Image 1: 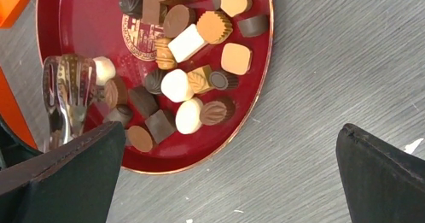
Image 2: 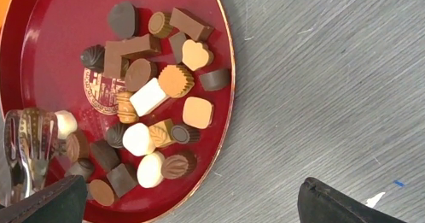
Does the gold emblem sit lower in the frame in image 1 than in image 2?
no
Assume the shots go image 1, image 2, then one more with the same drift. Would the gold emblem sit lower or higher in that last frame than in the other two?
lower
